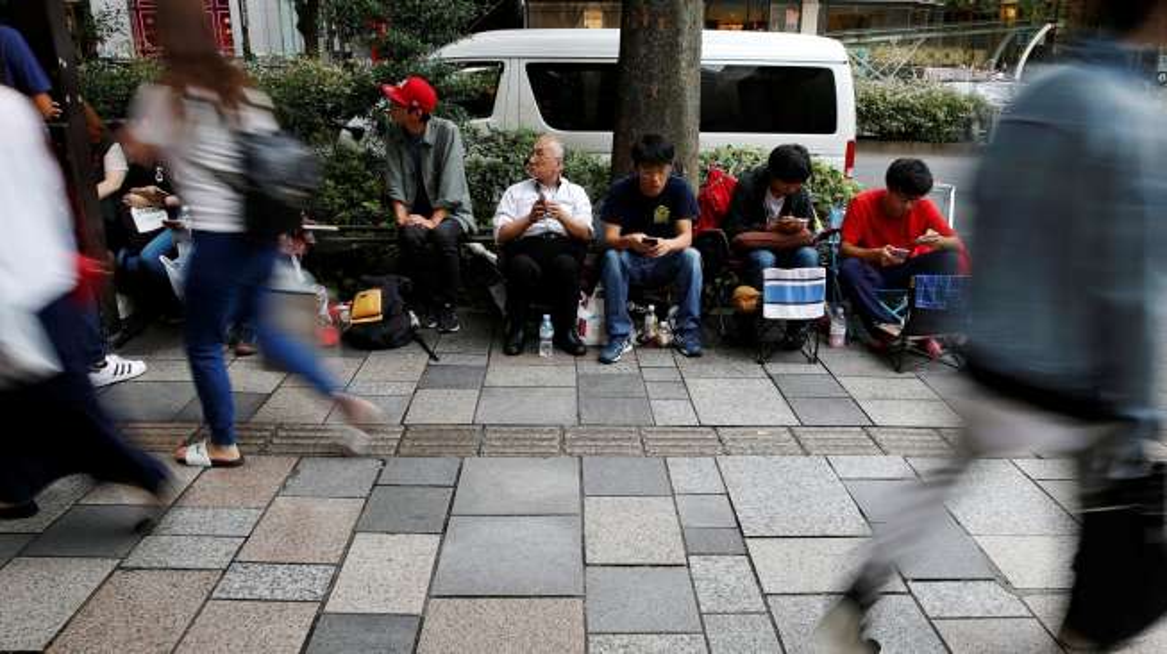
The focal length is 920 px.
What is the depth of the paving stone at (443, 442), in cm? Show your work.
Edge pixels: (401, 440), (479, 440)
Real size ≈ 35.7 cm
Size in pixels = 479 - 401 = 78 px
Distance = focal length · real size / size in pixels = 920 · 35.7 / 78 = 421.1 cm
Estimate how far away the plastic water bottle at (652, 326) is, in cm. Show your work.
Edge pixels: (651, 305), (651, 342)
Real size ≈ 22.9 cm
Size in pixels = 342 - 305 = 37 px
Distance = focal length · real size / size in pixels = 920 · 22.9 / 37 = 569.4 cm
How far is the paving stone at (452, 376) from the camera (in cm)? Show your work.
Edge pixels: (421, 376), (483, 378)
Real size ≈ 34.5 cm
Size in pixels = √((483 - 421)² + (378 - 376)²) = 62 px
Distance = focal length · real size / size in pixels = 920 · 34.5 / 62 = 511.9 cm
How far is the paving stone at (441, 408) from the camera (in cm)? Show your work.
Edge pixels: (409, 406), (476, 406)
Real size ≈ 33.7 cm
Size in pixels = 476 - 409 = 67 px
Distance = focal length · real size / size in pixels = 920 · 33.7 / 67 = 462.7 cm
